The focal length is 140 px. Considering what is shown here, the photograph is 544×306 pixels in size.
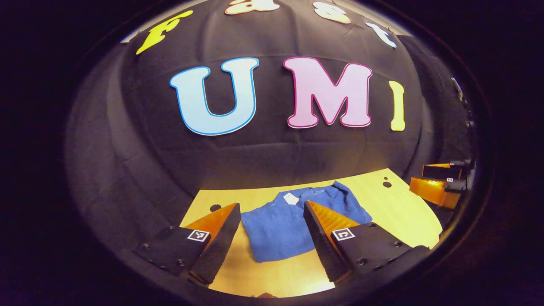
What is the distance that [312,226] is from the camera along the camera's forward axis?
0.10 metres

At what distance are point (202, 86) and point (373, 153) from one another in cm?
84.3

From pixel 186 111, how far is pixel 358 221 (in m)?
0.80

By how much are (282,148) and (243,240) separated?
1.425 ft

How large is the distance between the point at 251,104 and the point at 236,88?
0.09 meters

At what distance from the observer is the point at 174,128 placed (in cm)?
48.0

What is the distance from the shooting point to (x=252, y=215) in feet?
1.63

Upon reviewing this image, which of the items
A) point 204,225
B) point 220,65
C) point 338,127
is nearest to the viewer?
point 204,225

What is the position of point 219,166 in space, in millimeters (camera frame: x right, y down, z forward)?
(-241, 69, 597)

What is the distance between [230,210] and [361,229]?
0.387 feet

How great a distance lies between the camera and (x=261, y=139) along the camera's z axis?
0.54m

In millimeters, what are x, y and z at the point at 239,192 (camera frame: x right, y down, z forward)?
(-166, 226, 660)

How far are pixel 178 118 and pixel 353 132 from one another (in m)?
0.74

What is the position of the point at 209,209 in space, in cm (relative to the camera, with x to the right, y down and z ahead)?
(-28.8, 29.6, 54.4)

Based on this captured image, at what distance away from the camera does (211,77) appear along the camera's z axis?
0.40 meters

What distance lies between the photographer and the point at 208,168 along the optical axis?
0.60 m

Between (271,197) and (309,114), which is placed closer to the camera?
(309,114)

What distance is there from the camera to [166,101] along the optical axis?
410 millimetres

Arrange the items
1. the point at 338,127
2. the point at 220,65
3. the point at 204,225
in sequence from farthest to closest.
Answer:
the point at 338,127 → the point at 220,65 → the point at 204,225

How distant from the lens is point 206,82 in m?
0.40

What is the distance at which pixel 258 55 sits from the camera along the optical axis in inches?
14.72

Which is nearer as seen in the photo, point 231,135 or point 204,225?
point 204,225

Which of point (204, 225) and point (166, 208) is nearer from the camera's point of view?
point (204, 225)
